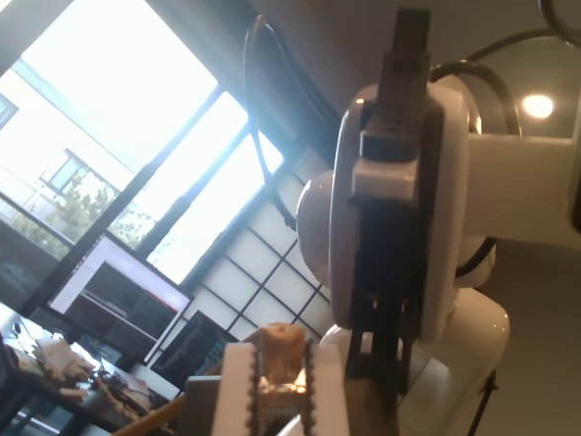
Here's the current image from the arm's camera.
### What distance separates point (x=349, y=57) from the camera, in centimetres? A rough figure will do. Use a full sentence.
The distance from the camera to point (x=349, y=57) is 241 centimetres.

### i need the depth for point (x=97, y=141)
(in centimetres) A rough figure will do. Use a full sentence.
Relative to the camera, point (x=97, y=141) sits at a depth of 244 centimetres.

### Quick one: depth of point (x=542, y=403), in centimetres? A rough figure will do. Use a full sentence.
Seen from the camera, point (x=542, y=403) lies at a depth of 294 centimetres.

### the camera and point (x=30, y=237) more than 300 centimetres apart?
no

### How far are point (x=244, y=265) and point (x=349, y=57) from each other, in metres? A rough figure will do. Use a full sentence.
The actual distance between point (x=244, y=265) and point (x=349, y=57) is close to 1.03 metres.

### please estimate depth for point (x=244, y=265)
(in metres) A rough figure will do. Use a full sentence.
The distance between the lens and point (x=244, y=265) is 2.76 metres.

